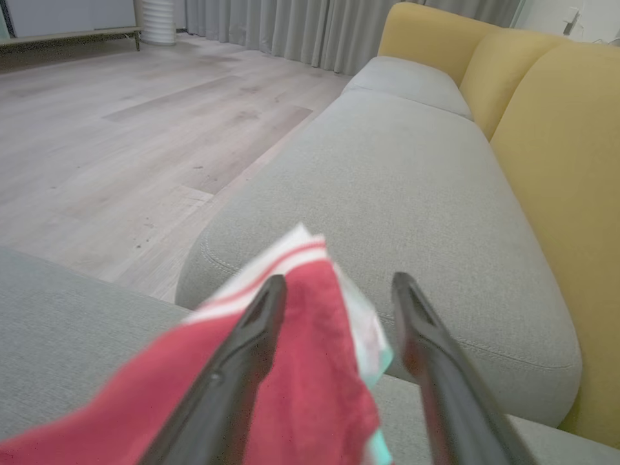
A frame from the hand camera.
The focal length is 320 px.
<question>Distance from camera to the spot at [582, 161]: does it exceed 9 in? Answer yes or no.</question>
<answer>Yes.</answer>
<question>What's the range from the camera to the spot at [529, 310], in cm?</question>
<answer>Roughly 39.2 cm from the viewpoint.</answer>
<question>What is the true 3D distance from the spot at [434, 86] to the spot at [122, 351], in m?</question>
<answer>Around 1.678 m, point to point.</answer>
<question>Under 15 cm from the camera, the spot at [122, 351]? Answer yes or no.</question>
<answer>No.</answer>
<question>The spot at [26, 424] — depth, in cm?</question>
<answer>Roughly 19.2 cm from the viewpoint.</answer>
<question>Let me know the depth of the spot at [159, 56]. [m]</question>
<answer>The camera is 2.530 m from the spot at [159, 56].</answer>
